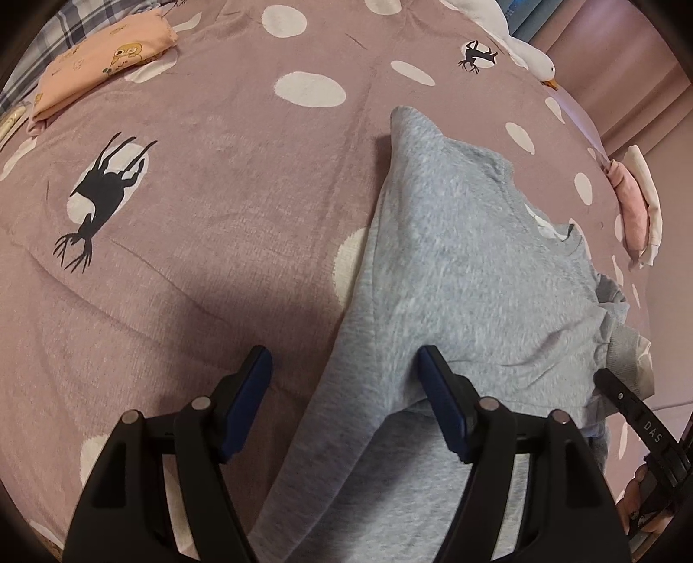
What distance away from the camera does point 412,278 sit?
11.6 centimetres

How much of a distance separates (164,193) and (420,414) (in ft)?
0.618

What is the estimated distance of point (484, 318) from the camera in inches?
5.03

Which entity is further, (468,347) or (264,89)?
(264,89)

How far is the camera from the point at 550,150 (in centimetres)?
33.5

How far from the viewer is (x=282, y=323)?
0.402ft

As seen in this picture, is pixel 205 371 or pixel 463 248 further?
pixel 463 248

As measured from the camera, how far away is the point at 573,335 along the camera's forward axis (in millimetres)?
165

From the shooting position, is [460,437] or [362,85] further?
[362,85]

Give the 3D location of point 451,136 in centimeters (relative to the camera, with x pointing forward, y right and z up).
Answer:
(23.8, 11.1, 15.7)

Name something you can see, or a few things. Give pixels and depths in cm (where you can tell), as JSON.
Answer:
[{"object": "folded peach garment", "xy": [108, 55]}, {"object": "mauve bedspread", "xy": [208, 182], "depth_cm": 13.5}]

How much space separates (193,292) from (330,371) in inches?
2.93

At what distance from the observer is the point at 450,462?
11.4 cm

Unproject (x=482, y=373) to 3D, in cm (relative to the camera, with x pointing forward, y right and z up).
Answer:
(11.7, 6.8, -4.6)

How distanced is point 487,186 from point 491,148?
10.3 cm

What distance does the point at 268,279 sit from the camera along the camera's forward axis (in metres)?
0.128

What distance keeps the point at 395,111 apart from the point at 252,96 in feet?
0.407

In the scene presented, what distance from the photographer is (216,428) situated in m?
0.063
